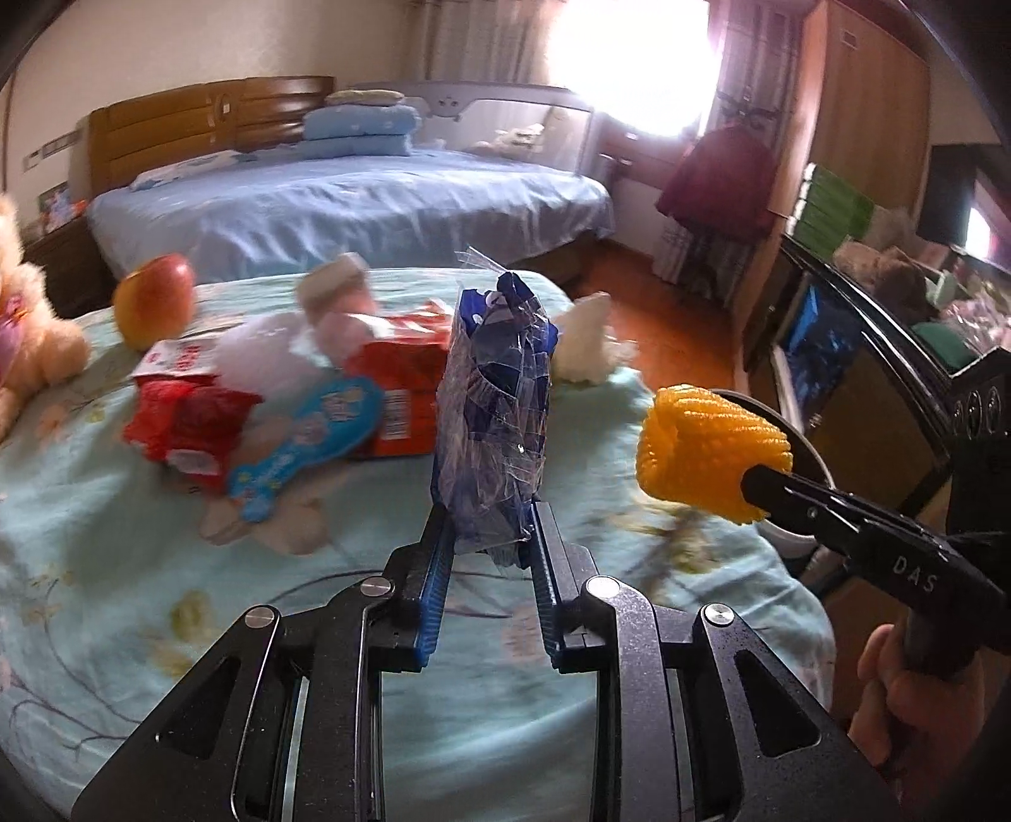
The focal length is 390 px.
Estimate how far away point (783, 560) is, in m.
0.240
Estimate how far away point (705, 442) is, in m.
0.139
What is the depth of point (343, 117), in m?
1.240
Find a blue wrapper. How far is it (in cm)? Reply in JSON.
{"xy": [496, 384], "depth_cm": 11.3}
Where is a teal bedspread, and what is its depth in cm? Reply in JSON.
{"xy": [500, 729], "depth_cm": 11.9}
